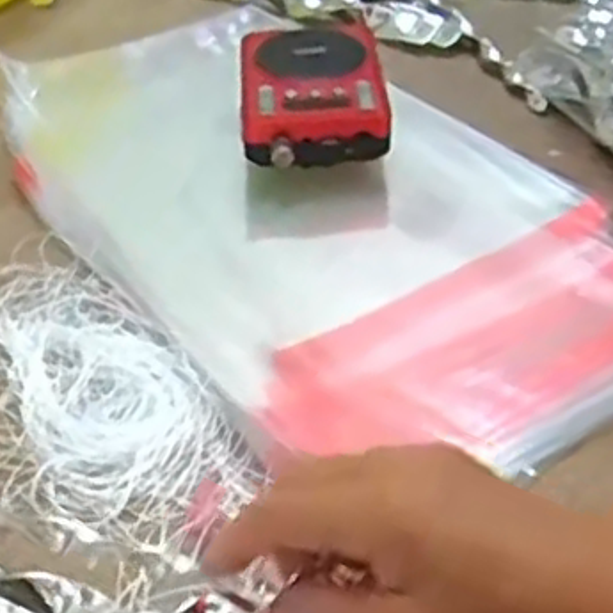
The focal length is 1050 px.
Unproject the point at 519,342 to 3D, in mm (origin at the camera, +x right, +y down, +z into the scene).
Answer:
(108, 18, 533)

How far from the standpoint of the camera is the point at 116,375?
1.740ft

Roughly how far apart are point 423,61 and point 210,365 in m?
0.377

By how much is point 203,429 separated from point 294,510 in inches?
6.64

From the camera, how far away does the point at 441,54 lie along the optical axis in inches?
31.57

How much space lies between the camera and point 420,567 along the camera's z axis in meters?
0.324

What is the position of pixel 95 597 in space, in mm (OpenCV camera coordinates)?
(-87, 119, 423)

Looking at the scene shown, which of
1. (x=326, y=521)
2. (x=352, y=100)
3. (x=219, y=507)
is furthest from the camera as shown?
(x=352, y=100)

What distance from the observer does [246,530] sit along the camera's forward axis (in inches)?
13.70

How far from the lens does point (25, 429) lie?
509 millimetres

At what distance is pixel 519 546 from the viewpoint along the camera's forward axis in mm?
329

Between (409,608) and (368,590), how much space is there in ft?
0.074

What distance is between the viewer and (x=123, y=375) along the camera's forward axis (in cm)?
53.1

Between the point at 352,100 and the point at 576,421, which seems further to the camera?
the point at 352,100

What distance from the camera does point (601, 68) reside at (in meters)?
0.690

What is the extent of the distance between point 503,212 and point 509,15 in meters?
0.291

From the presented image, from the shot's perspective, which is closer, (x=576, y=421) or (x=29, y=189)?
(x=576, y=421)

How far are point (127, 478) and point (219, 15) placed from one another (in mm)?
508

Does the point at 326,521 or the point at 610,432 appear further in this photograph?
the point at 610,432

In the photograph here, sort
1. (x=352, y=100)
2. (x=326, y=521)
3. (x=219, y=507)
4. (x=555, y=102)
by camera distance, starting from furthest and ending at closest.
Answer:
(x=555, y=102) > (x=352, y=100) > (x=219, y=507) > (x=326, y=521)

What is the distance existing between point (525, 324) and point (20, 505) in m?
0.265

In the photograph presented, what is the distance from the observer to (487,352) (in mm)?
529

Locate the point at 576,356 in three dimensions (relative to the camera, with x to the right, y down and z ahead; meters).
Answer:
(0.135, 0.025, 0.526)
